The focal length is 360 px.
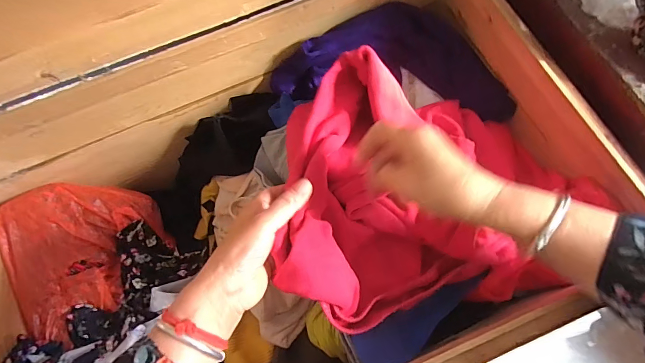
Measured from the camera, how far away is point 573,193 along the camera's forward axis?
41.2 centimetres

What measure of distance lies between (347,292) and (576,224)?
7.89 inches

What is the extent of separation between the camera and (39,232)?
0.542 meters

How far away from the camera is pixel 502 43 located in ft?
1.459

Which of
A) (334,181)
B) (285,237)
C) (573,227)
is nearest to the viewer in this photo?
(573,227)

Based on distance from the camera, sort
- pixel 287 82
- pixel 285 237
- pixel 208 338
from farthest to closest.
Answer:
pixel 287 82, pixel 285 237, pixel 208 338

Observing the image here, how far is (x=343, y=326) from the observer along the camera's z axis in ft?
1.157

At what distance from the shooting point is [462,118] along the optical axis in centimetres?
45.8

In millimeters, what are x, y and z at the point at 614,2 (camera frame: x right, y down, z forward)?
(309, -189, 376)

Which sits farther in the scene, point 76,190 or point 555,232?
point 76,190

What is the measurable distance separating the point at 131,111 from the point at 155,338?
357 mm

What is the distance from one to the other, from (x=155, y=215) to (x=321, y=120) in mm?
365

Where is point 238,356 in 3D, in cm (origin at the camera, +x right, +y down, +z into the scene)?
(-11.2, 23.3, 47.3)

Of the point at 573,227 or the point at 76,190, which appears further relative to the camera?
the point at 76,190

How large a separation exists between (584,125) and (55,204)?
726 mm

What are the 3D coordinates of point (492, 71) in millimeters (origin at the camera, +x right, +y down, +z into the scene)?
(236, -152, 492)

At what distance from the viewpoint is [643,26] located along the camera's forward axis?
352 mm

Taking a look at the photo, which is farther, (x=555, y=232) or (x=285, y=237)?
(x=285, y=237)

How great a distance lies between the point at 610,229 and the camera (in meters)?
0.254

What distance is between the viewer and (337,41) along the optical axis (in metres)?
0.494

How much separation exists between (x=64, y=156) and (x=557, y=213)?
0.638 m

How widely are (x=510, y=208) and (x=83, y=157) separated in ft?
1.975

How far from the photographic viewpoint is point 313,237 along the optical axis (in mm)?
338
